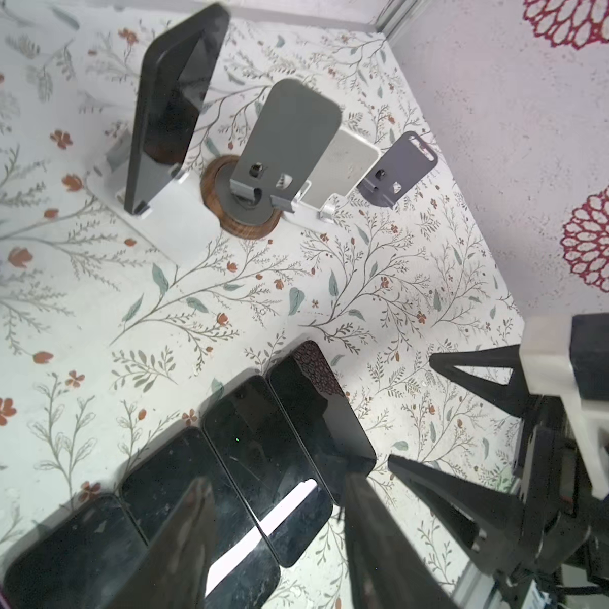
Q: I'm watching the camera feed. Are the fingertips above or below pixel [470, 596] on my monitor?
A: Above
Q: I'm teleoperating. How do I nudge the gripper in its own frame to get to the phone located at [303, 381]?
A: 0.9 inches to the right / 5.4 inches down / 8.4 inches forward
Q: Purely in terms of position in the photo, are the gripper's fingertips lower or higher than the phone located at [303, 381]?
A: Lower
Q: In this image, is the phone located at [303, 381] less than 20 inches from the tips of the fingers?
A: Yep
